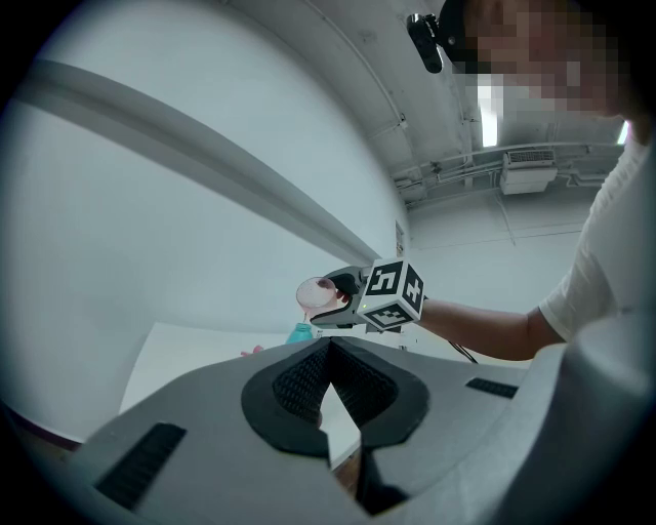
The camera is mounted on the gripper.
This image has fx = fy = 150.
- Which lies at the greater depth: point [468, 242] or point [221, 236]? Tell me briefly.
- Comparing how far point [468, 242] and point [221, 236] are from the camera, the farther is point [468, 242].
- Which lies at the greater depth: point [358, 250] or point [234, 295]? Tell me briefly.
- Comparing how far point [358, 250] and point [234, 295] are from the camera, the farther is point [358, 250].
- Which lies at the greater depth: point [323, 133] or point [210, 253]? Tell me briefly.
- Comparing how far point [323, 133] and point [210, 253] are from the camera, the farther is point [323, 133].
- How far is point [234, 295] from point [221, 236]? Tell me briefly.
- Point [234, 295] and point [221, 236] are 26.9 cm apart.
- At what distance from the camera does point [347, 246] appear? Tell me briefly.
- From where the picture was taken, point [347, 246] is about 130.9 cm away.
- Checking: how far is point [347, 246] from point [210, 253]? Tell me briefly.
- A string stretched from point [347, 246] to point [210, 253] would measure 100.5 cm.
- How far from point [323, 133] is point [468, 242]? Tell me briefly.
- Point [468, 242] and point [323, 133] sit about 265.7 cm from each other.
